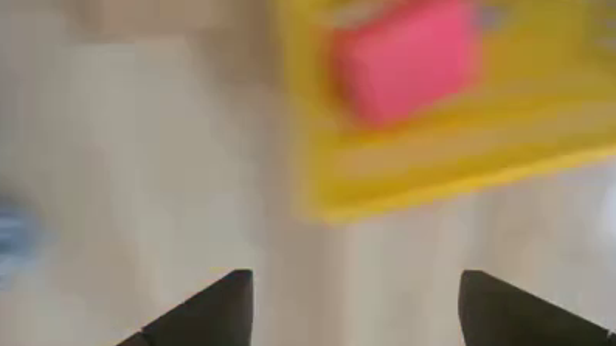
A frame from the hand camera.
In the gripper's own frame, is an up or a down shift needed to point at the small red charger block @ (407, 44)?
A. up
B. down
A
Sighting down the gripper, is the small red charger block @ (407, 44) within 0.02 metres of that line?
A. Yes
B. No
B
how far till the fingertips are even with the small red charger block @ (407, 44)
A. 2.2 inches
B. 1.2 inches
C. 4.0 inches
A
